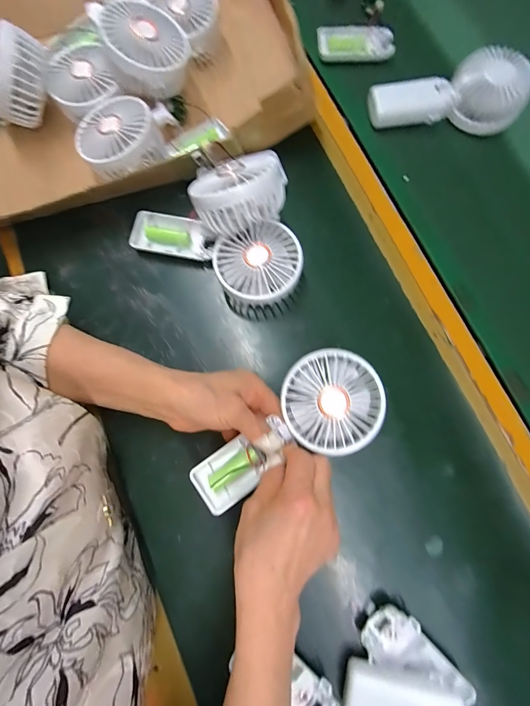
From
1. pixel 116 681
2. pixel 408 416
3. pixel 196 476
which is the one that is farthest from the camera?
pixel 408 416

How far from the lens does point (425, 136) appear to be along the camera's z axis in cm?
42.7

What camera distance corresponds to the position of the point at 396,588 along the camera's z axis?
1.002 feet

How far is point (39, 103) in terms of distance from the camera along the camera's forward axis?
0.369 meters

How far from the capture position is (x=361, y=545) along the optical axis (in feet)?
1.009

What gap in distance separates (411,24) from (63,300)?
0.599 metres

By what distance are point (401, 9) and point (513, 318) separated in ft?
1.495

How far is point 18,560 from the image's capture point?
0.181 metres

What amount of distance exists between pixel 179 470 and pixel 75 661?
15.8cm

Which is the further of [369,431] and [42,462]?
[369,431]

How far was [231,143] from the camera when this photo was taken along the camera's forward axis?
349 millimetres

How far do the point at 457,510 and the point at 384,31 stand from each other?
0.576 metres

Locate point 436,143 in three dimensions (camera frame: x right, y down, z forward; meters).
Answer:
(0.224, -0.273, 0.430)

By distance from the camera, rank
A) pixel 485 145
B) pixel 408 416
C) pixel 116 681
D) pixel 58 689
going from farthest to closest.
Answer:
1. pixel 485 145
2. pixel 408 416
3. pixel 116 681
4. pixel 58 689

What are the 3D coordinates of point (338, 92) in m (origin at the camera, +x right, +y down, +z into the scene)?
(0.099, -0.351, 0.448)

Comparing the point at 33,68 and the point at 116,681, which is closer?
the point at 116,681

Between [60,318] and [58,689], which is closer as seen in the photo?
[58,689]

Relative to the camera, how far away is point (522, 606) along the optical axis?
0.932 feet

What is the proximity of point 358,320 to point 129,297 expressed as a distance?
253 millimetres

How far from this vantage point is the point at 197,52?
0.407m

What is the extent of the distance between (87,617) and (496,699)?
0.362m

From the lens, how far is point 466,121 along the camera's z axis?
0.405 metres

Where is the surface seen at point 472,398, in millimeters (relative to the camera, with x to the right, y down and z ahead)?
(208, 46, 324)
